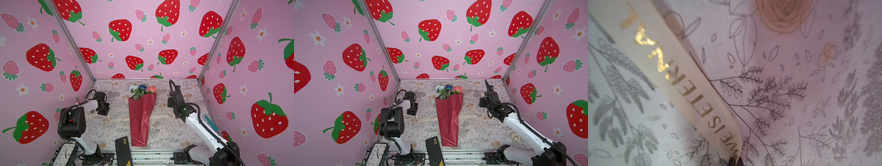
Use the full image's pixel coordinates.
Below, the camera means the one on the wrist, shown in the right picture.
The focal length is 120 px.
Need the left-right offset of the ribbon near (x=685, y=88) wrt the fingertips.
left: 29 mm

